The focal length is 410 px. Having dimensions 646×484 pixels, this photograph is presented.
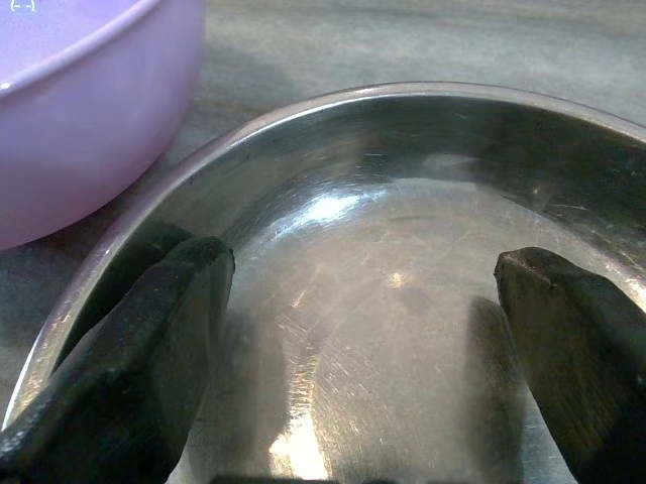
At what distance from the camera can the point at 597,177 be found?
0.362 feet

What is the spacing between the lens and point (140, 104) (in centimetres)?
9.5

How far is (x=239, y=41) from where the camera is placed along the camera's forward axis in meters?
0.17

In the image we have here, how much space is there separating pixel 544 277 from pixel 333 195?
0.212 ft

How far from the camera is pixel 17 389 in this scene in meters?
0.07

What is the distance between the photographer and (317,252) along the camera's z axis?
120mm

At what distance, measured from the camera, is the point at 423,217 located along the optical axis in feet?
0.41

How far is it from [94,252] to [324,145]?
6.4 centimetres

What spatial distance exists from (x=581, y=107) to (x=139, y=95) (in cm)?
11.3

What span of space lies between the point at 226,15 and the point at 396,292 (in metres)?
0.14

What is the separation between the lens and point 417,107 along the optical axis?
0.11 m

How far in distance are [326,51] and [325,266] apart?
0.306 ft

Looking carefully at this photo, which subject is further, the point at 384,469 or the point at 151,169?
the point at 151,169

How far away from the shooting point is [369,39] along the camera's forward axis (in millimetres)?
168

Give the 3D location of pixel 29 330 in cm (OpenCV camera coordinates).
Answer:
(-7.5, 2.4, 10.5)

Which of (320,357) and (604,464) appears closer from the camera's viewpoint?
(604,464)

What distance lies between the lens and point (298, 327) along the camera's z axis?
0.11 m

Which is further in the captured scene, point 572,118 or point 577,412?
point 572,118

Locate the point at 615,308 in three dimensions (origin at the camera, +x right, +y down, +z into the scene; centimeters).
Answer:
(4.7, 1.2, 6.6)

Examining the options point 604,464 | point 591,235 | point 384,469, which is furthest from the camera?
point 591,235

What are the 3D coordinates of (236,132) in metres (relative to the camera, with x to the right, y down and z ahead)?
(-0.022, -0.026, 0.103)

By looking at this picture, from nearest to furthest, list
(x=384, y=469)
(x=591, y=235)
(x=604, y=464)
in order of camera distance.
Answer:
1. (x=604, y=464)
2. (x=384, y=469)
3. (x=591, y=235)

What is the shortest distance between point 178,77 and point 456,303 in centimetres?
9.5
